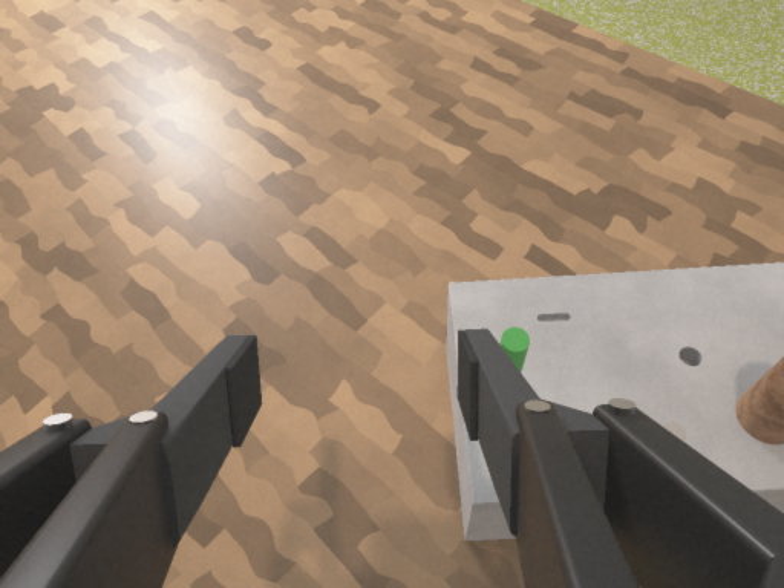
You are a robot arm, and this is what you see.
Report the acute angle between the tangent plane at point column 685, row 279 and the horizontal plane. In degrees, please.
0
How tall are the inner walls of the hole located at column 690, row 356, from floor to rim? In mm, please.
12
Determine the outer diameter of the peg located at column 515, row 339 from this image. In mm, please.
11
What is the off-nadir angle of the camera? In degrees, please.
34
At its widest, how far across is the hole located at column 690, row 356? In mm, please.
10
